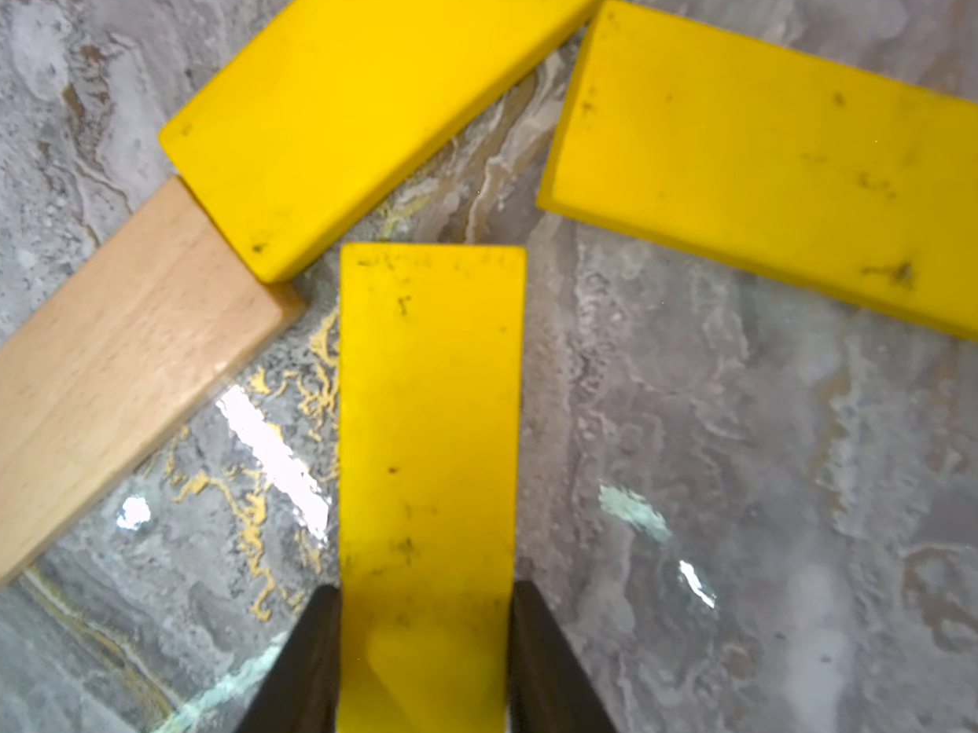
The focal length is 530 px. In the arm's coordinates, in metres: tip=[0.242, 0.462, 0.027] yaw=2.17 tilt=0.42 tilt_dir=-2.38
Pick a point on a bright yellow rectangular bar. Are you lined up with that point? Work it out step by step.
Bright yellow rectangular bar: at (431, 301)
Where the gripper would land: (421, 615)
Error right in the image ≈ 0.001 m
Error up in the image ≈ 0.054 m
Image right, in the arm's axes = (cos(yaw), sin(yaw)) = (cos(2.17), sin(2.17)) = (-0.564, 0.826)
Image up, in the arm's axes = (-sin(yaw), cos(yaw)) = (-0.826, -0.564)
Move = error right × image right + error up × image up = 0.001 × (-0.564, 0.826) + 0.054 × (-0.826, -0.564) = (-0.045, -0.030) m
New position = tip + move = (0.242, 0.462) + (-0.045, -0.030) = (0.197, 0.432) m
Length of the move = √((-0.045)² + (-0.030)²) = 0.054 m
Lined up (within 0.02 m)? 0.054 ≥ 0.02, so no
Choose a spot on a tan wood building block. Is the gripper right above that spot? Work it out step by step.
Tan wood building block: at (163, 314)
Where the gripper would land: (421, 615)
Error right in the image ≈ -0.044 m
Error up in the image ≈ 0.051 m
Image right, in the arm's axes = (cos(yaw), sin(yaw)) = (cos(2.17), sin(2.17)) = (-0.564, 0.826)
Image up, in the arm's axes = (-sin(yaw), cos(yaw)) = (-0.826, -0.564)
Move = error right × image right + error up × image up = -0.044 × (-0.564, 0.826) + 0.051 × (-0.826, -0.564) = (-0.017, -0.065) m
New position = tip + move = (0.242, 0.462) + (-0.017, -0.065) = (0.225, 0.397) m
Length of the move = √((-0.017)² + (-0.065)²) = 0.067 m
Lined up (within 0.02 m)? 0.067 ≥ 0.02, so no
